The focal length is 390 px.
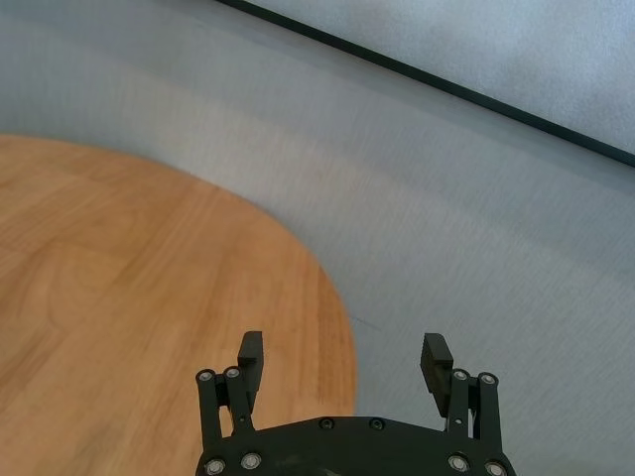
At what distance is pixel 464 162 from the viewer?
0.49 m

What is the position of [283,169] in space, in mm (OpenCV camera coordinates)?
(-49, -101, 558)

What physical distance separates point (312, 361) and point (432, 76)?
0.33 m

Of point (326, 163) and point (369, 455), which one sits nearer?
point (369, 455)

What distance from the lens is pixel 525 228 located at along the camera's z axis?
1.646ft

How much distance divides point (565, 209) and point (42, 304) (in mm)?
558

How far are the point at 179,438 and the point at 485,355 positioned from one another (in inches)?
19.15

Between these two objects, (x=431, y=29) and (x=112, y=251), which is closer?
(x=112, y=251)

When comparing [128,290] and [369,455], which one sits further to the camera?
[128,290]

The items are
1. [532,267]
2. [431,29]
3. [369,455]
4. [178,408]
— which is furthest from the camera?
[532,267]

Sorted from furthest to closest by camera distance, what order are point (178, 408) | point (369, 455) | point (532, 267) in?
point (532, 267), point (178, 408), point (369, 455)

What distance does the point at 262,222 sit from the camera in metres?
0.55

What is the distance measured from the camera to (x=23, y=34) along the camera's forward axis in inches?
22.91

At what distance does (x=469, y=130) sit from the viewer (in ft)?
1.55

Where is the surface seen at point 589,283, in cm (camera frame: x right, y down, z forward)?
(35.6, 5.6, 50.7)

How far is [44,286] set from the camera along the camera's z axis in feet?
1.06

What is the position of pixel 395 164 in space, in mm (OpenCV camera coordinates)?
(102, -100, 513)

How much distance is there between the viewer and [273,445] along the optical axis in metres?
0.10

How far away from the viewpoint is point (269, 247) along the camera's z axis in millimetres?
494

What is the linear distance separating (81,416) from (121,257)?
0.18 metres

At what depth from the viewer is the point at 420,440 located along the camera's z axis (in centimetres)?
10.4

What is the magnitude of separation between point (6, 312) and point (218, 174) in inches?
13.67

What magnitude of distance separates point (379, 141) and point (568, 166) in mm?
225
